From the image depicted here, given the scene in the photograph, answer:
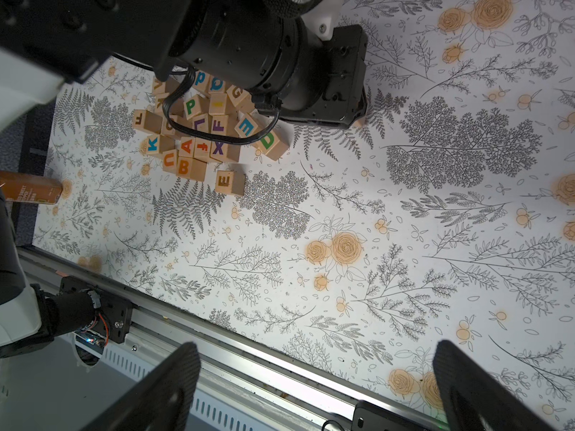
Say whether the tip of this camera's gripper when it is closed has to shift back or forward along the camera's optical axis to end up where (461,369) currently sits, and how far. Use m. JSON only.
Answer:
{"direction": "back", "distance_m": 0.018}

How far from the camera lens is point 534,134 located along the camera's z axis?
225 mm

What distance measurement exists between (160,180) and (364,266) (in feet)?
1.22

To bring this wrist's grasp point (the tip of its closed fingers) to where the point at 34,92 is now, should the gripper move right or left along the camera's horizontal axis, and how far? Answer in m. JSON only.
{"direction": "left", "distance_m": 0.116}

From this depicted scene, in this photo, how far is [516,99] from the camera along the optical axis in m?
0.23

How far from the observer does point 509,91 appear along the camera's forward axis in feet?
0.78

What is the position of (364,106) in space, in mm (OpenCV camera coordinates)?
(92, -118, 274)

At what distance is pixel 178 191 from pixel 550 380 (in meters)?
0.53

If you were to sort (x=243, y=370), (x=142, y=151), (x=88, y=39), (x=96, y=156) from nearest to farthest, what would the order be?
(x=88, y=39) → (x=243, y=370) → (x=142, y=151) → (x=96, y=156)

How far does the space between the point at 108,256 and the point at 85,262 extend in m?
0.07

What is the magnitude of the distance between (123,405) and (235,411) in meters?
0.36

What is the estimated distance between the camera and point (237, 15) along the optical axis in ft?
0.42

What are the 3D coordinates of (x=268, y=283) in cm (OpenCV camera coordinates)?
(-2.4, 9.1, 34.8)

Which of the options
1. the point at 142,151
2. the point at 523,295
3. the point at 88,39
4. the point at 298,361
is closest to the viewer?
the point at 88,39

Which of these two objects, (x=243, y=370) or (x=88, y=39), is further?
(x=243, y=370)

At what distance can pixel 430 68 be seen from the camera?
27.2 cm

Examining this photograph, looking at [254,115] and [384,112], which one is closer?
[384,112]

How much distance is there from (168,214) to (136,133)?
16.5 centimetres

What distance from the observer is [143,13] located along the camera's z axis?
0.10 meters

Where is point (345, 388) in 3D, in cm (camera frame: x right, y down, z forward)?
(7.4, 20.1, 29.4)

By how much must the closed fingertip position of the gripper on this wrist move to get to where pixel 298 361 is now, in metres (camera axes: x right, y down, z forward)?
(0.006, 0.135, 0.235)

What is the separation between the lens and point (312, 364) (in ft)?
1.03

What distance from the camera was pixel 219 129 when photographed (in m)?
0.37

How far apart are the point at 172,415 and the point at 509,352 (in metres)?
0.31

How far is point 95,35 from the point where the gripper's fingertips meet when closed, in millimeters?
144

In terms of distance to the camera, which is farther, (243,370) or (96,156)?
(96,156)

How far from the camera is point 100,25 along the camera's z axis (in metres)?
0.10
